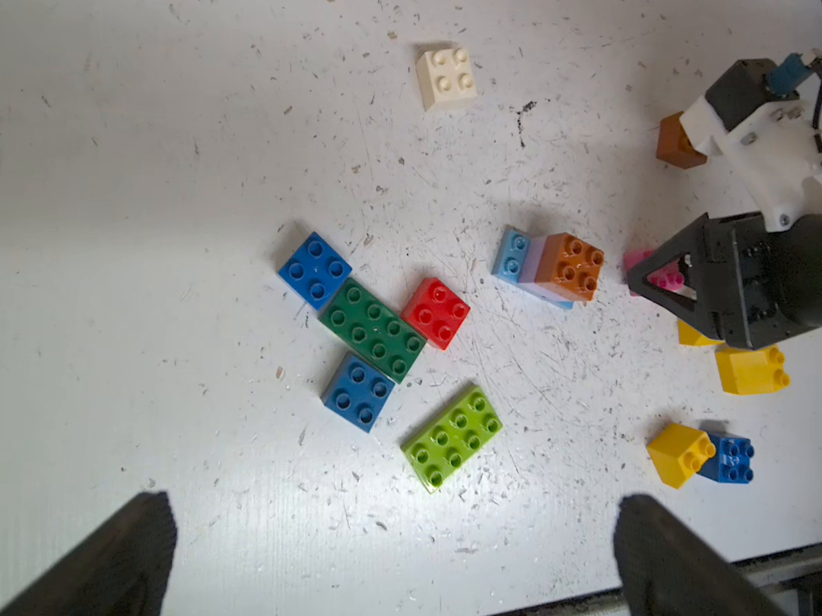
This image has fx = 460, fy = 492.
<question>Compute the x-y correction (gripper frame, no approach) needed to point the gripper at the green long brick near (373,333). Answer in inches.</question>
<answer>Shift 1 inch to the left and 3 inches down.</answer>
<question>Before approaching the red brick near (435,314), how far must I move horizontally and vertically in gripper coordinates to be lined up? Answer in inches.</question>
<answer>The in-plane displacement from the gripper axis to the red brick near (435,314) amounts to 1 inch right and 3 inches down.</answer>
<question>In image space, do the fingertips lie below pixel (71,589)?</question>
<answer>No.</answer>
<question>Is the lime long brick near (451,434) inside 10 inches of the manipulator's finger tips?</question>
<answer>Yes.</answer>
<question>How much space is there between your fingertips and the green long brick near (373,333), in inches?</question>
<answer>7 inches.</answer>
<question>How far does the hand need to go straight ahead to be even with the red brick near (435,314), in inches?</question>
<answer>7 inches.</answer>
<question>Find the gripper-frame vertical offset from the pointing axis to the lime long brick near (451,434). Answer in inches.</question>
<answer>The up/down move of the end effector in its own frame that lines it up with the lime long brick near (451,434) is 5 inches down.</answer>
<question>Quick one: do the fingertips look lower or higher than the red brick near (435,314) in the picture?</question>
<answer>The fingertips are lower in the picture.</answer>
